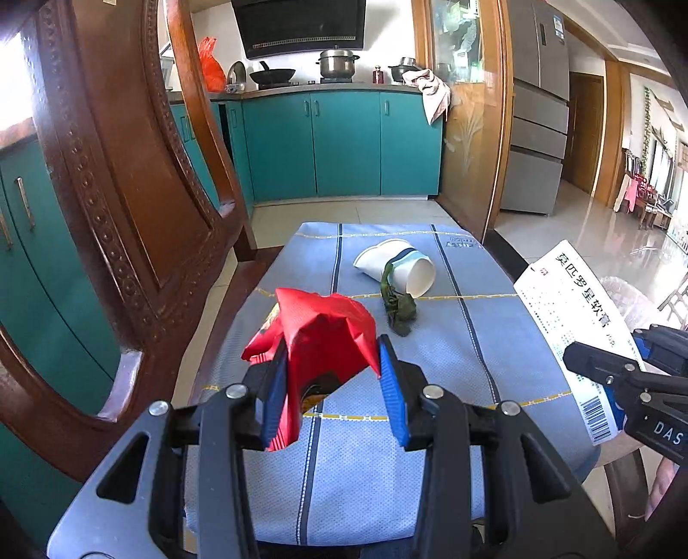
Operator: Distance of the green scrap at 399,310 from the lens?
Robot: It's roughly 27.1 cm from the lens.
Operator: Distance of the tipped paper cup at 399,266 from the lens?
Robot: It's roughly 29.8 cm from the lens.
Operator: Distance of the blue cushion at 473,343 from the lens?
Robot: It's roughly 24.9 cm from the lens.
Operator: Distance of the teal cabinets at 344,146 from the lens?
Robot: It's roughly 148.8 cm from the lens.
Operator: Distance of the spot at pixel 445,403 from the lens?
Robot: It's roughly 6.9 cm from the lens.
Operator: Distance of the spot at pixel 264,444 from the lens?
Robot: It's roughly 6.3 cm from the lens.
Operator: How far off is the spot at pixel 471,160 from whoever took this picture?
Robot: Approximately 118.4 cm.
